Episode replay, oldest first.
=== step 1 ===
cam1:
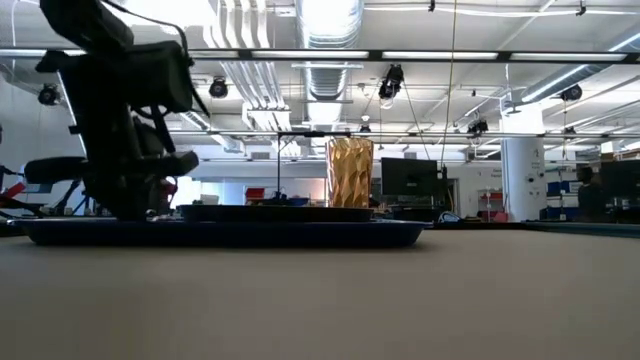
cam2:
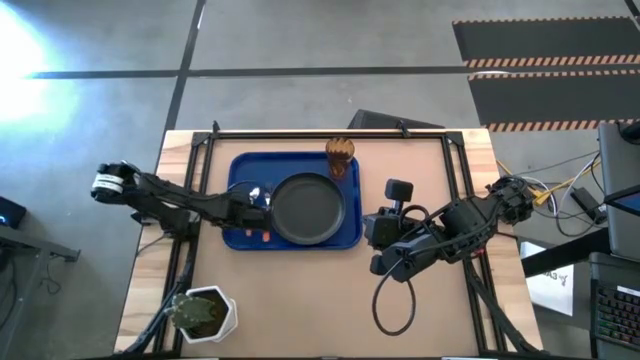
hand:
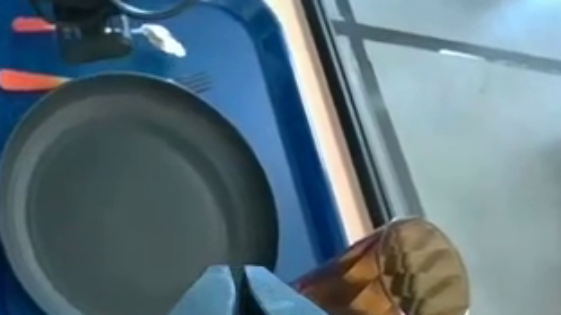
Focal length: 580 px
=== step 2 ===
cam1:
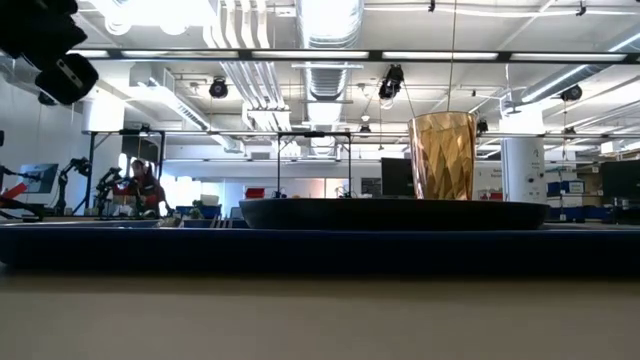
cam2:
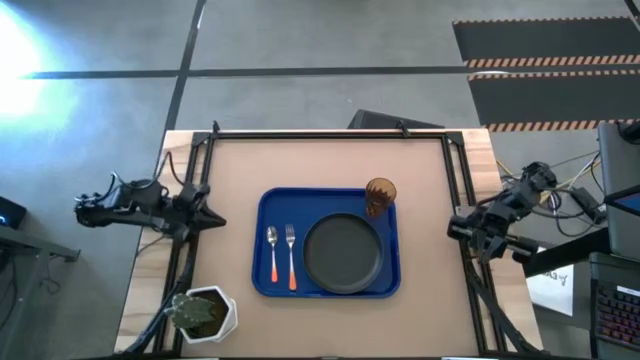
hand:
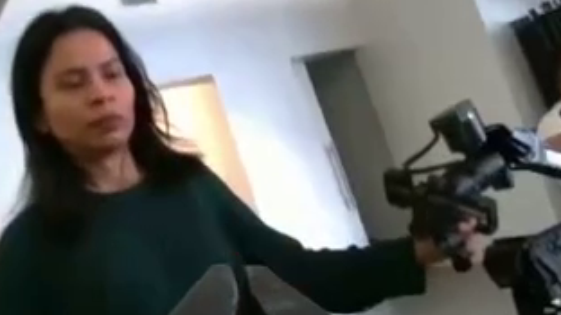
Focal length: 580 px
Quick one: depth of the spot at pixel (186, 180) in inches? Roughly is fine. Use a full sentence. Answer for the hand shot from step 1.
The distance from the camera to the spot at pixel (186, 180) is 21 in.
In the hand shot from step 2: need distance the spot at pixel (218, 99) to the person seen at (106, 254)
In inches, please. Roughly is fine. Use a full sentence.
The 3D distance between the spot at pixel (218, 99) and the person seen at (106, 254) comes to 129 in.
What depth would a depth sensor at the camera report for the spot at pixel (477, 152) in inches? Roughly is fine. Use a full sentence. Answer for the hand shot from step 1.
Seen from the camera, the spot at pixel (477, 152) lies at a depth of 105 in.
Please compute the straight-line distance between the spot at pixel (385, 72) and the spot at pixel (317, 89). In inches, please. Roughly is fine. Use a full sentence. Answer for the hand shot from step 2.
The spot at pixel (385, 72) and the spot at pixel (317, 89) sit about 22 in from each other.
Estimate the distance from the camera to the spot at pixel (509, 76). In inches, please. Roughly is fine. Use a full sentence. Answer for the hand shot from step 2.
The photo places the spot at pixel (509, 76) at a depth of 157 in.
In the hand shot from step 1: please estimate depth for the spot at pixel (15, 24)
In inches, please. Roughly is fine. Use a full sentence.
The depth of the spot at pixel (15, 24) is 20 in.
